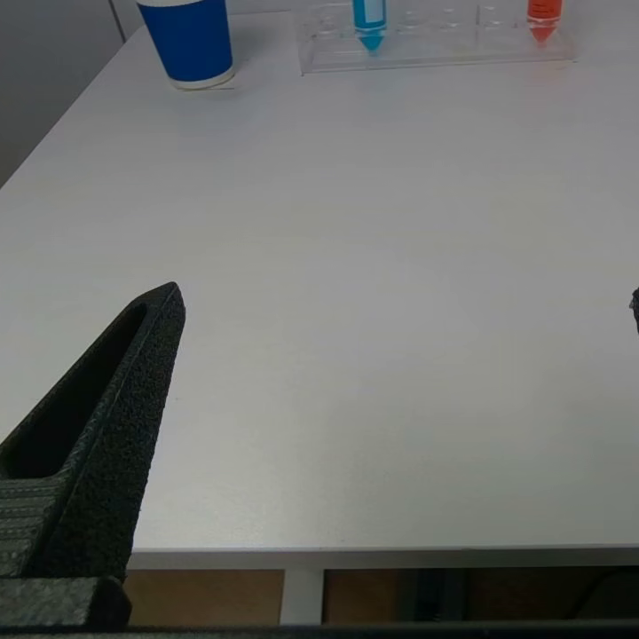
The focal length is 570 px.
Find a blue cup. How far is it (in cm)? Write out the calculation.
Location: (188, 27)
Endpoints: (156, 46), (230, 37)
Size in pixels = √((230 - 156)² + (46 - 37)²) = 75 px
Actual size ≈ 6.2 cm
Distance from the camera = focal length × actual size / size in pixels = 570 × 6.2 / 75 = 47.1 cm
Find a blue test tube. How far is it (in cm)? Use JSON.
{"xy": [370, 27], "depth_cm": 50.7}
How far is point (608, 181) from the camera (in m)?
0.37
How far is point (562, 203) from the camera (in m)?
0.36
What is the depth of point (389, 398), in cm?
26.4
